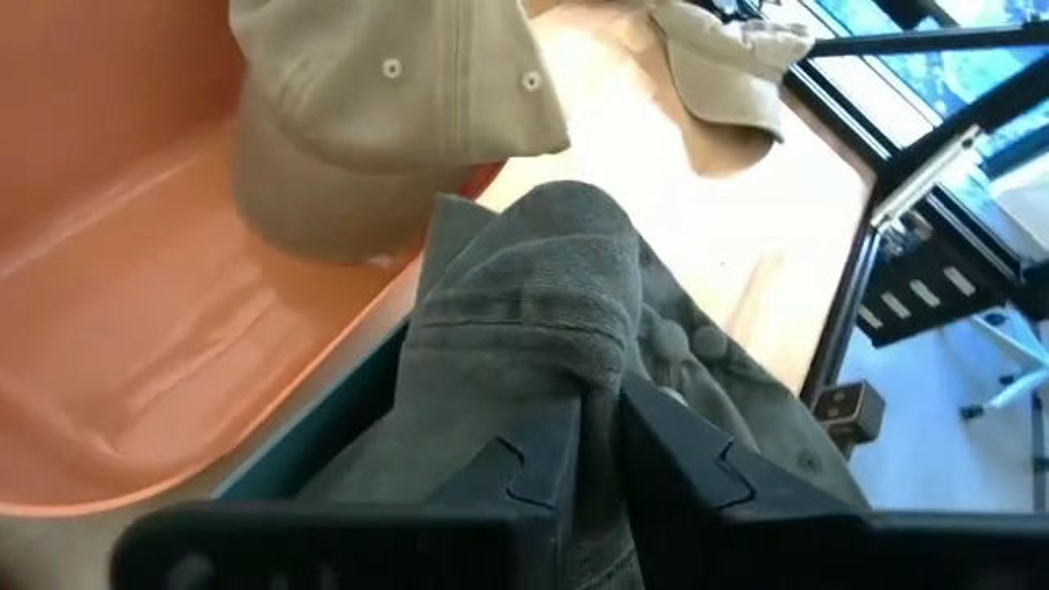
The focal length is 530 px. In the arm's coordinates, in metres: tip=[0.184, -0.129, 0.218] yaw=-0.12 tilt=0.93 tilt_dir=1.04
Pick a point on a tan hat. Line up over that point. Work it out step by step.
Tan hat: at (399, 89)
Where the gripper would land: (349, 503)
Error right in the image ≈ -0.033 m (measured parallel to the ground, though from here the point appears right of the landing spot)
Error up in the image ≈ 0.155 m
Image right, in the arm's axes = (cos(yaw), sin(yaw)) = (cos(-0.12), sin(-0.12)) = (0.993, -0.120)
Image up, in the arm's axes = (-sin(yaw), cos(yaw)) = (0.120, 0.993)
Move = error right · image right + error up · image up = -0.033 · (0.993, -0.120) + 0.155 · (0.120, 0.993) = (-0.014, 0.158) m
Goal = tip + move = (0.184, -0.129) + (-0.014, 0.158) = (0.170, 0.029) m
Length of the move = √((-0.014)² + 0.158²) = 0.159 m
Lined up to begin with (within 0.02 m)? 0.159 ≥ 0.02, so no
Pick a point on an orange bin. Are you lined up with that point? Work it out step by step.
Orange bin: at (169, 322)
Where the gripper would land: (349, 503)
Error right in the image ≈ -0.110 m
Error up in the image ≈ 0.088 m
Image right, in the arm's axes = (cos(yaw), sin(yaw)) = (cos(-0.12), sin(-0.12)) = (0.993, -0.120)
Image up, in the arm's axes = (-sin(yaw), cos(yaw)) = (0.120, 0.993)
Move = error right · image right + error up · image up = -0.110 · (0.993, -0.120) + 0.088 · (0.120, 0.993) = (-0.099, 0.101) m
Goal = tip + move = (0.184, -0.129) + (-0.099, 0.101) = (0.085, -0.028) m
Length of the move = √((-0.099)² + 0.101²) = 0.141 m
Lined up (within 0.02 m)? 0.141 ≥ 0.02, so no
